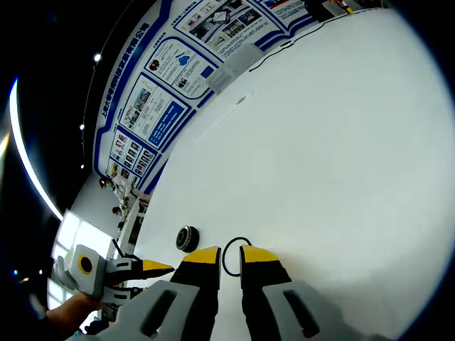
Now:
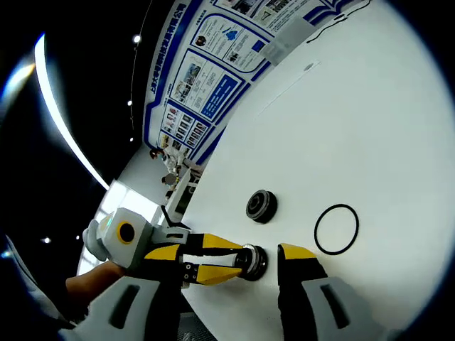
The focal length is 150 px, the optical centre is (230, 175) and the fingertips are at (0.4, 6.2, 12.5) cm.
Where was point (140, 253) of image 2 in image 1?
[99, 282]
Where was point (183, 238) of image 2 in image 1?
[129, 265]
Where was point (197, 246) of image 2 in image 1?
[140, 270]
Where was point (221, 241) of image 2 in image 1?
[156, 264]
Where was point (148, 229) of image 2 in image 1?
[102, 262]
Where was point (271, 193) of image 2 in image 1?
[193, 228]
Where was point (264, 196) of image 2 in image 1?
[187, 231]
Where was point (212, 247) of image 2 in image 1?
[149, 269]
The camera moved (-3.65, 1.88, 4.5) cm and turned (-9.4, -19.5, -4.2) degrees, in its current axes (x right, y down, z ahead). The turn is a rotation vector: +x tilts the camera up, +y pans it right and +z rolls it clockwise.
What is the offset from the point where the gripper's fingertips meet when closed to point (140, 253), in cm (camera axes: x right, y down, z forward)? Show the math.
In image 1: (99, 282)
Lens distortion: too large to triangulate
Depth ~ 13.1 cm
Right of the camera ~ -10.2 cm
Down from the camera ~ 8.9 cm
Offset = (right, down, depth) - fingertips = (-10.2, 8.9, 13.1) - (0.4, 6.2, 12.5) = (-10.6, 2.7, 0.6) cm
Would closing now pinch that exact spot? no
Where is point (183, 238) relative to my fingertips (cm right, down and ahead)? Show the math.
In image 1: (129, 265)
Lens distortion: too large to triangulate
Depth ~ 17.2 cm
Right of the camera ~ -5.9 cm
Down from the camera ~ 7.9 cm
Offset = (right, down, depth) - fingertips = (-5.9, 7.9, 17.2) - (0.4, 6.2, 12.5) = (-6.3, 1.7, 4.7) cm
Would closing now pinch that exact spot? no
